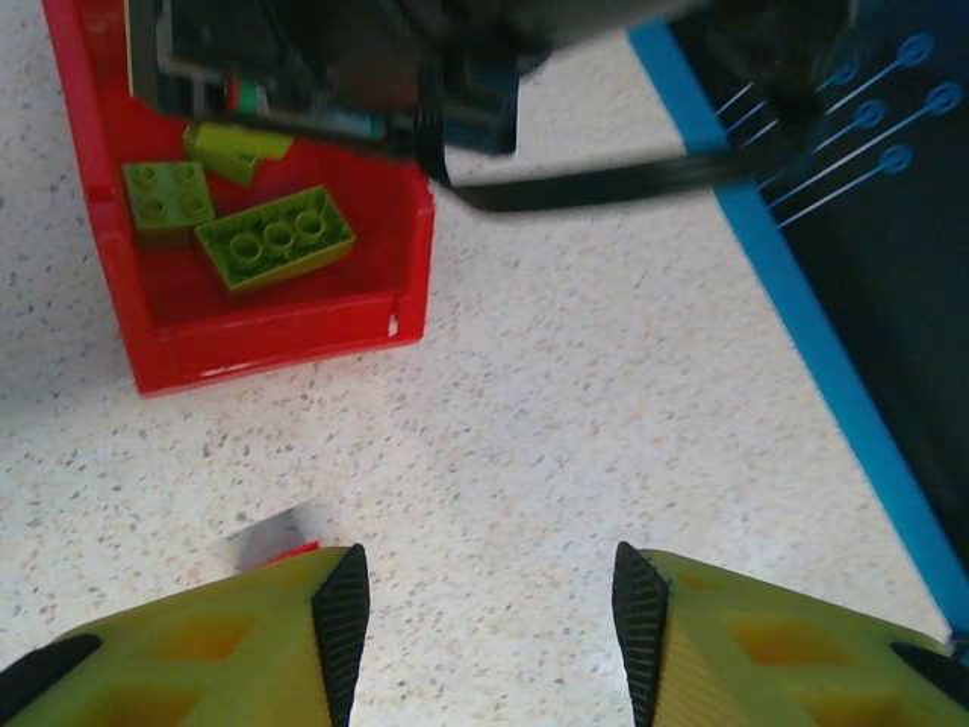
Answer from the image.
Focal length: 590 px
Q1. Which side edge of the image is the tilted lime brick at pixel 235,147 not close to, right or left?
A1. right

Q2. Sideways bump of the square lime brick at pixel 167,194 with the gripper: trailing edge is right or left, camera view?
A2. right

Q3. In the camera image, with column numbers increasing rightward, does the tilted lime brick at pixel 235,147 have a smaller or larger column number than the gripper?
A3. smaller

